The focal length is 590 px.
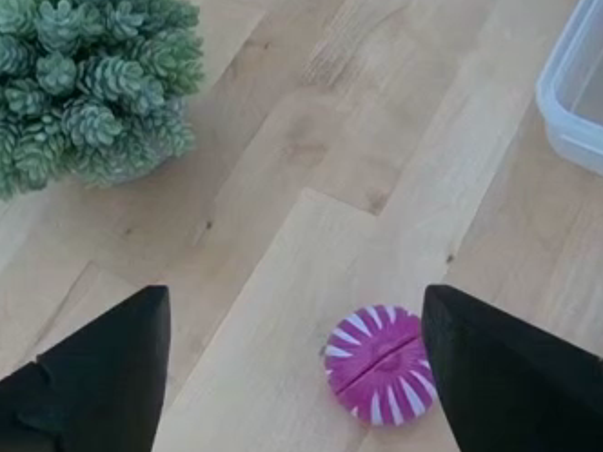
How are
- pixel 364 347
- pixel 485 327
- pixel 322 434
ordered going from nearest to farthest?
pixel 485 327, pixel 364 347, pixel 322 434

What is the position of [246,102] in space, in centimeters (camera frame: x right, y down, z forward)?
(-3.7, -8.1, 38.2)

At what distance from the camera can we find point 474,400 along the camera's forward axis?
90mm

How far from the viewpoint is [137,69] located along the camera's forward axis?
265mm

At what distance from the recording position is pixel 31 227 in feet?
1.179

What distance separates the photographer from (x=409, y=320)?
0.912ft

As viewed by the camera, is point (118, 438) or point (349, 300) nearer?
point (118, 438)

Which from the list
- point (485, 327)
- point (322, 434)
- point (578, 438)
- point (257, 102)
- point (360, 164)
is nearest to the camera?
point (578, 438)

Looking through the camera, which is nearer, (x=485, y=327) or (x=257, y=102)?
(x=485, y=327)

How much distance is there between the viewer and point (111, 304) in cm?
33.2

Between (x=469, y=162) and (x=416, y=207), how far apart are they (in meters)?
0.042

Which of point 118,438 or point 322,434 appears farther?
point 322,434

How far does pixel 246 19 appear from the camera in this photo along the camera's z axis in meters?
0.413

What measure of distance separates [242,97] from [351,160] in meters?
0.087

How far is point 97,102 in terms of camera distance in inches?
10.35

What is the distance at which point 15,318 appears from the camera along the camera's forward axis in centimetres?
33.4

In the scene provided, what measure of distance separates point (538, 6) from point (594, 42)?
0.043 m

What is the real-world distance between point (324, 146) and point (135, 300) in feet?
0.901

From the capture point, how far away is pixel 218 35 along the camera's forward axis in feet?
1.342

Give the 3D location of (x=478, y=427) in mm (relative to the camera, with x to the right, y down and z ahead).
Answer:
(26, 30, 90)

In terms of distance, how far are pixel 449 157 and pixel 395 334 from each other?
0.415 feet

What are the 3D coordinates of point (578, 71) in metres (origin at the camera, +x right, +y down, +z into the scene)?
(0.164, -0.092, 0.364)

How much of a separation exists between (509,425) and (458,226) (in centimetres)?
25.7
